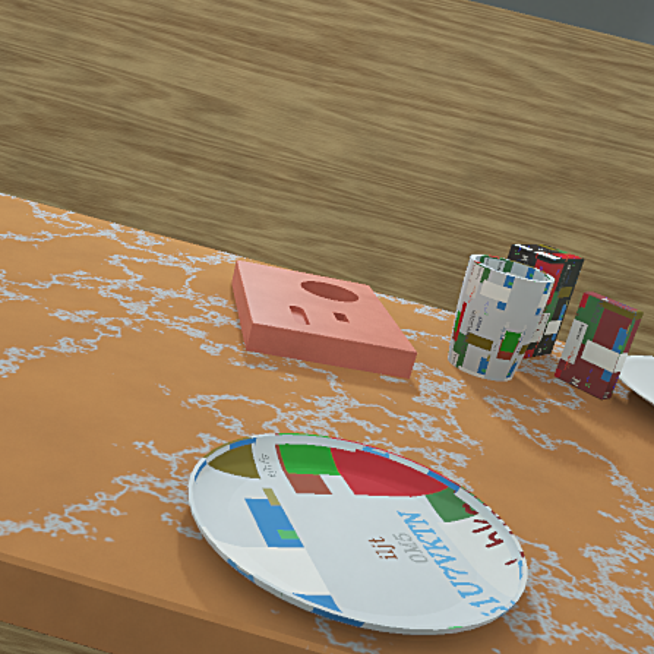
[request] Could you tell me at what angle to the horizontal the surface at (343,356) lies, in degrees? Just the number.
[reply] 90
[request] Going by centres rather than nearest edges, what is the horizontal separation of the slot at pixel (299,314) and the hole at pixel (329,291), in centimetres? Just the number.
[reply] 9
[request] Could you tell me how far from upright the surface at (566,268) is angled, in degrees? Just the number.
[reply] 0
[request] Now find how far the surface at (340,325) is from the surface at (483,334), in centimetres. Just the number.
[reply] 11
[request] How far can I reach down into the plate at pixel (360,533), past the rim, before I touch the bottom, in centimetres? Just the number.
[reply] 1
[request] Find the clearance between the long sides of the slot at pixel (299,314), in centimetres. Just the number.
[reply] 1
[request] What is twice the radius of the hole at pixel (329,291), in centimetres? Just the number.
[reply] 5
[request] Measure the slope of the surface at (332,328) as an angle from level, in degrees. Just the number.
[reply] 2
